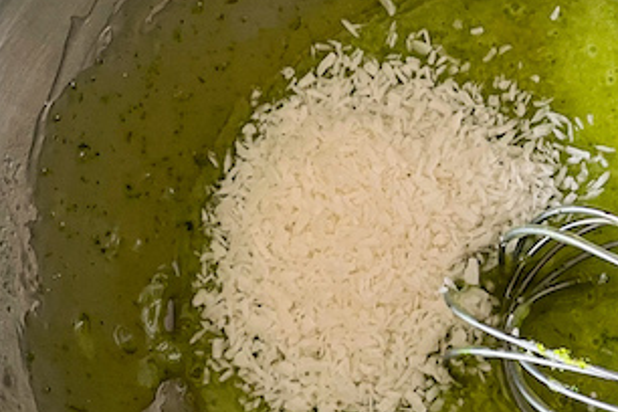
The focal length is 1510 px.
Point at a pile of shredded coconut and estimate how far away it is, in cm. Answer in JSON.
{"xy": [368, 231], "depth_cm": 36.3}
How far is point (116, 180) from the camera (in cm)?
34.7
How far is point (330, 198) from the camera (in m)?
0.364
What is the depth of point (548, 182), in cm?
37.2
